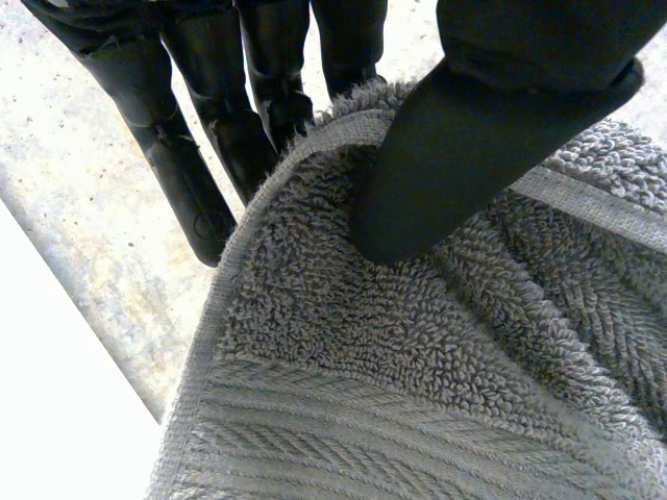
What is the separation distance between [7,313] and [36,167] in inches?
9.08

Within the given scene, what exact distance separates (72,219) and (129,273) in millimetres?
124

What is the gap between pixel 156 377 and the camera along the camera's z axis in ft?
2.207

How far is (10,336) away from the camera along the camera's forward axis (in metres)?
0.623

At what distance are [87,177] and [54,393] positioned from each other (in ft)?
1.141

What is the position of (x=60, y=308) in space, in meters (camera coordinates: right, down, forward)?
(-0.434, 0.088, 0.643)

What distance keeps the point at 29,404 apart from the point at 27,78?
510mm

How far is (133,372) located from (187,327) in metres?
0.114

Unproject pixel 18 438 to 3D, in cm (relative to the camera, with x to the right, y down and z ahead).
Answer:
(-50.0, 29.2, 64.2)

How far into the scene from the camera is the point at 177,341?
2.205ft

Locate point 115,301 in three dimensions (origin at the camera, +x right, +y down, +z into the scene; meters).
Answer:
(-0.358, 0.079, 0.663)

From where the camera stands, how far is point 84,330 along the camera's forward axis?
653mm

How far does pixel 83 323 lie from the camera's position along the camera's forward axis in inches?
25.37

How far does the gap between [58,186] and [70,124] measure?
100 mm

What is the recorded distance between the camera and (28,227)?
2.112ft

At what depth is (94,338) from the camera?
0.656 metres

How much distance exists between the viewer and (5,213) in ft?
2.078

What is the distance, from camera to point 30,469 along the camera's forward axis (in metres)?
0.651
